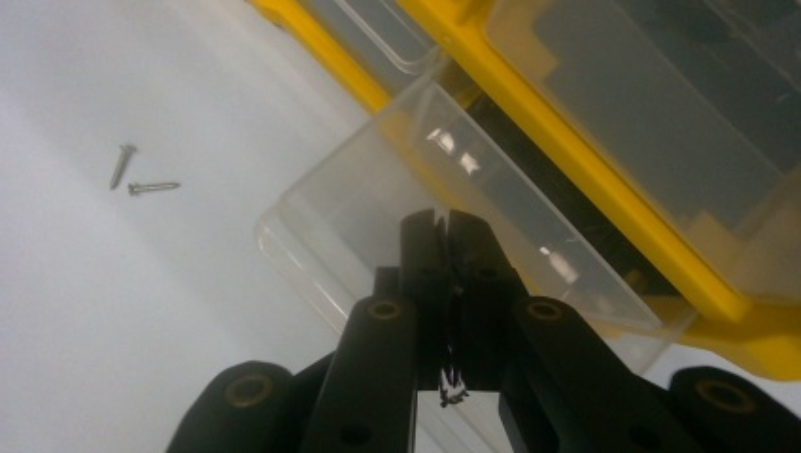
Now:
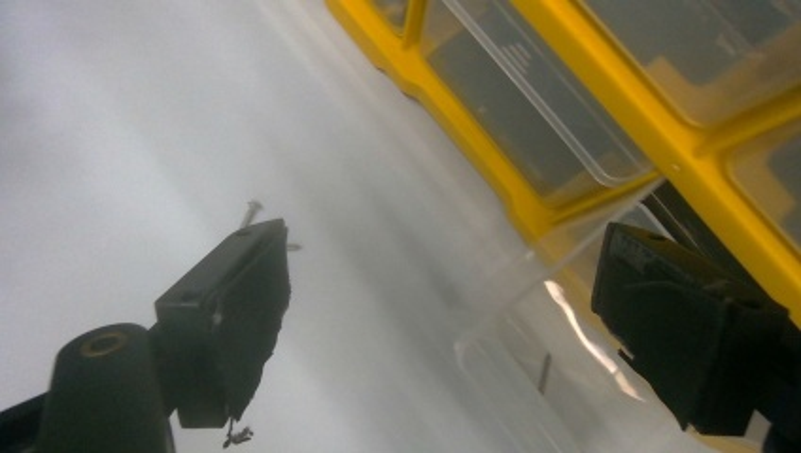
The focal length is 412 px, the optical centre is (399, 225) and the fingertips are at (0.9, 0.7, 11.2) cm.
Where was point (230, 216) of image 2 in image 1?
[105, 161]
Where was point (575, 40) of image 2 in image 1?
out of view
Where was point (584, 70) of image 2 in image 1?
out of view
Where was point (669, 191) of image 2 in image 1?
[457, 68]
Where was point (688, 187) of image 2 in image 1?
[460, 56]
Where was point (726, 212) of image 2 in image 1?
[492, 76]
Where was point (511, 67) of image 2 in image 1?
out of view
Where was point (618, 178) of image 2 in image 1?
[412, 62]
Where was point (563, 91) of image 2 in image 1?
out of view
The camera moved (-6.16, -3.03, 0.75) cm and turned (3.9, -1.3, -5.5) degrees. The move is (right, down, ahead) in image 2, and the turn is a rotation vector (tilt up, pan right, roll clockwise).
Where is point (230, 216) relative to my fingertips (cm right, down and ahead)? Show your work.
Match in image 1: (105, 161)
Lens distortion: small
Corrected for the turn = (105, 161) rotated by (-3.9, 1.3, 5.5) degrees = (128, 164)
Parallax in x = 128 - 230 = -102 px
Pixels from centre = 128 - 399 = -271 px
Depth = (focal length * move right - pixels from centre * move ahead) / parallax = (412 * (-6.16) - (-271) * 0.75) / (-102) = (-2537.92 - (-203.25)) / (-102) = -2334.67 / (-102) = 22.9 cm
Right of the camera = (x - centre x) * depth / focal length = (230 - 399) * 22.9 / 412 = -9.4 cm
Down from the camera = (y - centre y) * depth / focal length = (216 - 225) * 22.9 / 412 = -0.5 cm
From the fingertips = (right, down, depth) - fingertips = (-9.4, -0.5, 22.9) - (0.9, 0.7, 11.2) = (-10.3, -1.2, 11.7) cm
If I closed now, would that point be between the fingertips? no
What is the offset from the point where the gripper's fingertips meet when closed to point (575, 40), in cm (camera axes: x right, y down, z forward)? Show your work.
Match in image 1: out of view, so can't triangulate
Depth ≈ 12.6 cm
Right of the camera = (x - centre x) * depth / focal length = (575 - 399) * 12.6 / 412 = 5.4 cm
Down from the camera = (y - centre y) * depth / focal length = (40 - 225) * 12.6 / 412 = -5.7 cm
From the fingertips = (right, down, depth) - fingertips = (5.4, -5.7, 12.6) - (0.9, 0.7, 11.2) = (4.5, -6.4, 1.4) cm
If I closed now, would that point be between the fingertips? no
